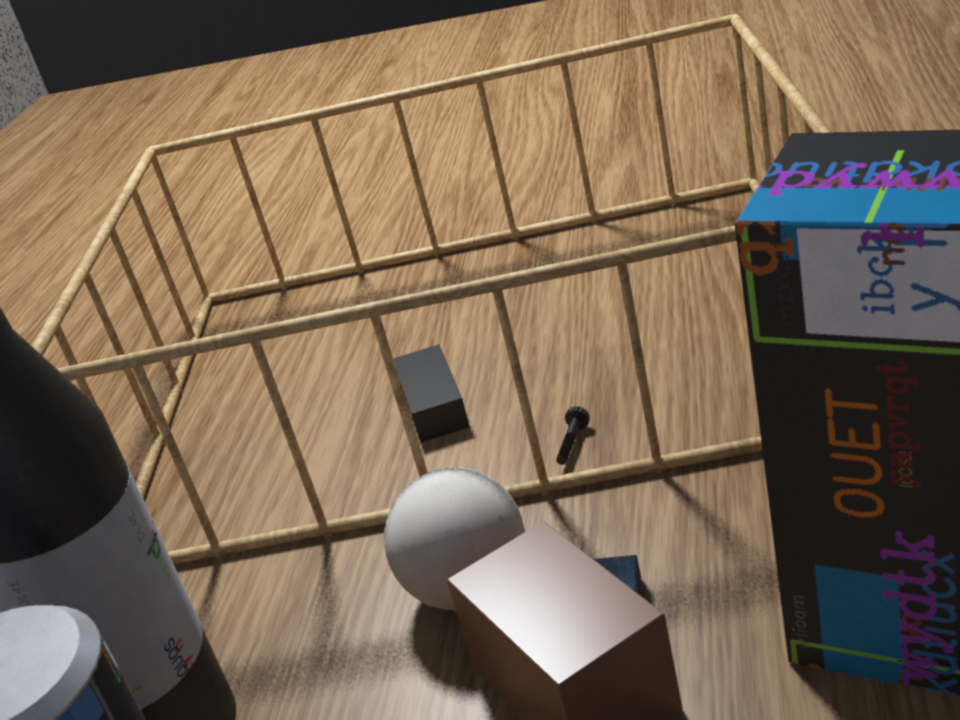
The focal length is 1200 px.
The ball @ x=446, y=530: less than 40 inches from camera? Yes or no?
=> yes
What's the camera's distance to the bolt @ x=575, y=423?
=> 22.3 inches.
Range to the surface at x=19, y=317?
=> 33.1 inches or so.
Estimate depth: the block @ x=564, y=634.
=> About 15.7 inches from the camera.
